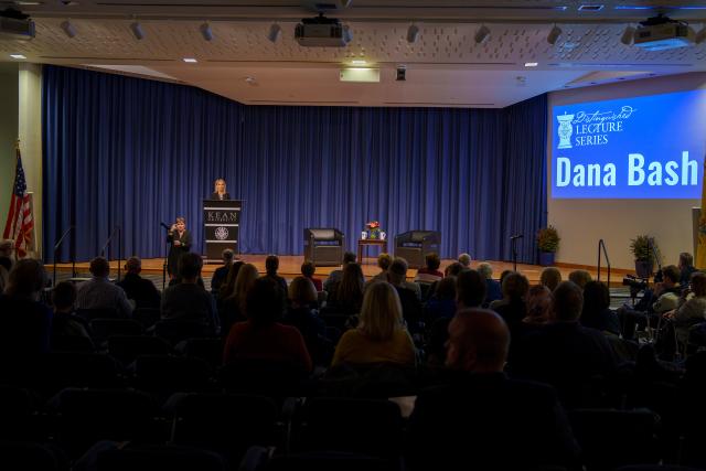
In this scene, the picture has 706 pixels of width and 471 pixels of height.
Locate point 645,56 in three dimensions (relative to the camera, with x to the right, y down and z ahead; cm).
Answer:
(430, -262, 1006)

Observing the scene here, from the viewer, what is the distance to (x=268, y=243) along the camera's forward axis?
18.0 meters

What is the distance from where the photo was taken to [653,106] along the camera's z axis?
12.8 m

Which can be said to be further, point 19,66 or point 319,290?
point 19,66

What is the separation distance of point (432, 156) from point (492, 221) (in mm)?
2257

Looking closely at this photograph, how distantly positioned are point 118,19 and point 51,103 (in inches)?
203

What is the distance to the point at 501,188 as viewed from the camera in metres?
17.3

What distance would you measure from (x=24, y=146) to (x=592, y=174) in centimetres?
1110

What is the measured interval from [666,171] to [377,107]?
24.9 feet

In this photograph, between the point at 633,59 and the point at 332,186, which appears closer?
the point at 633,59

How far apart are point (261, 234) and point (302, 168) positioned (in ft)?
6.67

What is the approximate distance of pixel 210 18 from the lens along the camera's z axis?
8641 millimetres

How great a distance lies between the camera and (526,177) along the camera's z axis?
1627 cm

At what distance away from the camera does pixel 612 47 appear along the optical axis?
9.58 m

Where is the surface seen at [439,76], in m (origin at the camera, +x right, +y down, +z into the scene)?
(1.70, -3.12, 13.44)

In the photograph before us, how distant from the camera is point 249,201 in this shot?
17.9 m

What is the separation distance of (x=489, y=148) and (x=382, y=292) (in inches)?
576

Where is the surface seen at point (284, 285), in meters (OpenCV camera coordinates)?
(-0.57, 0.41, 5.68)

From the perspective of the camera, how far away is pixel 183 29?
361 inches

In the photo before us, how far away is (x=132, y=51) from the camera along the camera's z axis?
10422 mm

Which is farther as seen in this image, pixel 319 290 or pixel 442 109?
pixel 442 109

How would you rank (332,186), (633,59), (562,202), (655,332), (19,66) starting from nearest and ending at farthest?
(655,332)
(633,59)
(19,66)
(562,202)
(332,186)

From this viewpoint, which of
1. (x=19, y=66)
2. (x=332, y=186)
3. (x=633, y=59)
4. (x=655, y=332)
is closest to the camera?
(x=655, y=332)
